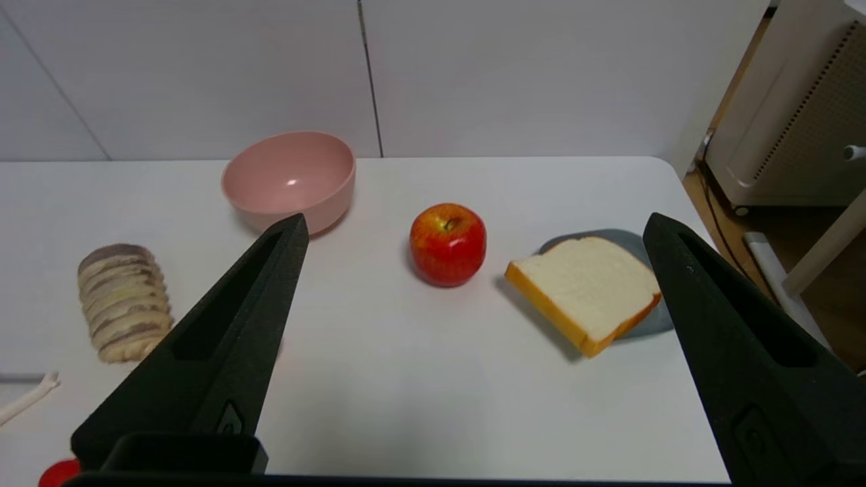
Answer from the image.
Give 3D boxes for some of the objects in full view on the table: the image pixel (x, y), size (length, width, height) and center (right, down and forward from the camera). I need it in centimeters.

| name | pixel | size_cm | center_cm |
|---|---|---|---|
| red apple | [448, 241] | [7.2, 6.3, 7.0] | [1.6, 1.1, 44.7] |

